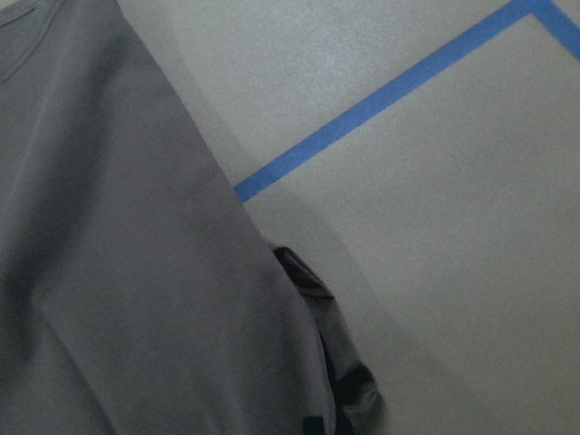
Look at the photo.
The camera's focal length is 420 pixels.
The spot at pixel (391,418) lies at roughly 7 in from the camera.
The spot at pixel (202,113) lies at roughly 9 in from the camera.
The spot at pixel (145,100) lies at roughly 9 in from the camera.
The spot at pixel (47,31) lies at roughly 10 in from the camera.
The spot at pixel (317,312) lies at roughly 7 in from the camera.
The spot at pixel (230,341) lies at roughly 7 in from the camera.
